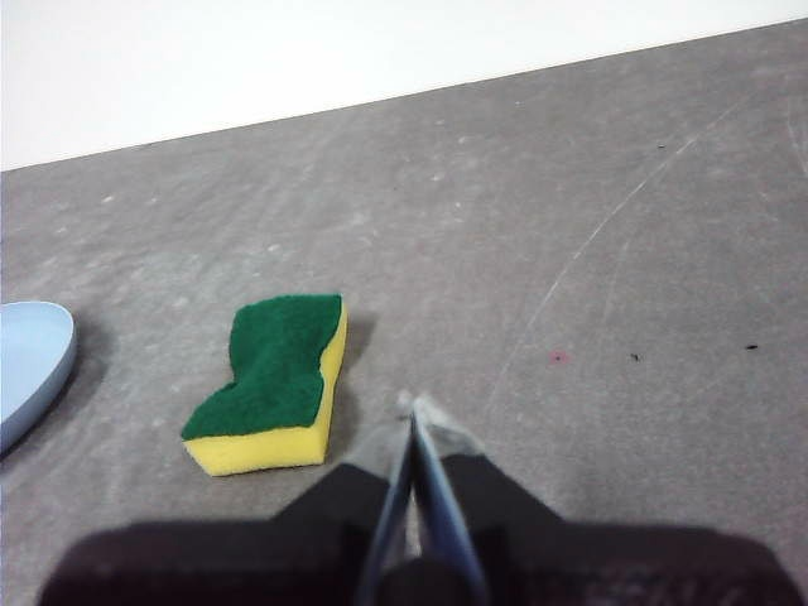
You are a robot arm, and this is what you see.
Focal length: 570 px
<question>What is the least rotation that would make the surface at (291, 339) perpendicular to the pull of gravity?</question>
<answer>about 20°</answer>
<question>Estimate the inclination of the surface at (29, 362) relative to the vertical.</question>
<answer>about 88°</answer>
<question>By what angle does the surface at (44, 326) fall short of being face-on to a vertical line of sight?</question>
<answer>about 42°</answer>
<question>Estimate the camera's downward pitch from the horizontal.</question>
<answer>about 35°</answer>
